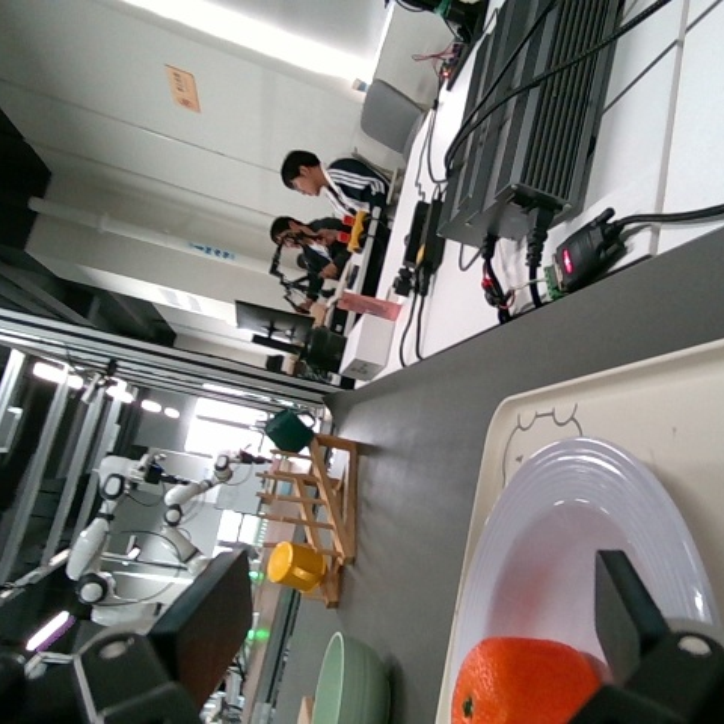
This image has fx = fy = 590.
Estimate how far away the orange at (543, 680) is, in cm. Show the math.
Real span: about 6.6 cm
Opposite edges: (457, 680), (604, 680)
Span in the image = 604 - 457 = 147 px
Depth = focal length * real span / span in the image = 590 * 6.6 / 147 = 26.5 cm
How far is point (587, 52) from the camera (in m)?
0.41
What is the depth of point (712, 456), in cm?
23.9
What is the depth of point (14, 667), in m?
0.10
